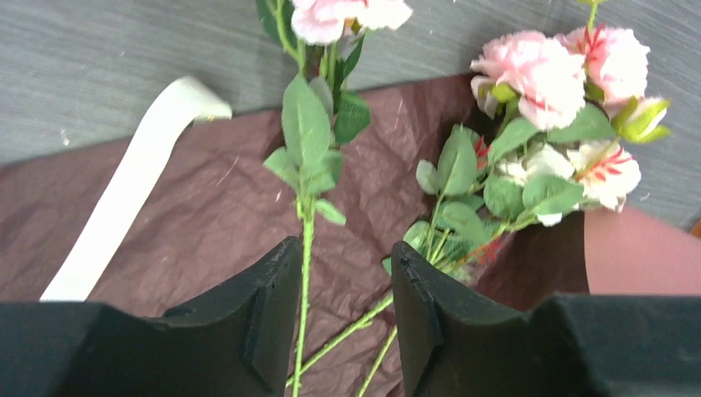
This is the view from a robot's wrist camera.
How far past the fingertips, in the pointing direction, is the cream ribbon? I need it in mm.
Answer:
94 millimetres
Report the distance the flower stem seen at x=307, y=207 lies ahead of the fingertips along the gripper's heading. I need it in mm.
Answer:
74 millimetres
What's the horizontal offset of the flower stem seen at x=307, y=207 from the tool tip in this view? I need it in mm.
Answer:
left by 27 millimetres
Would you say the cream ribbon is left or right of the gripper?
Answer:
left
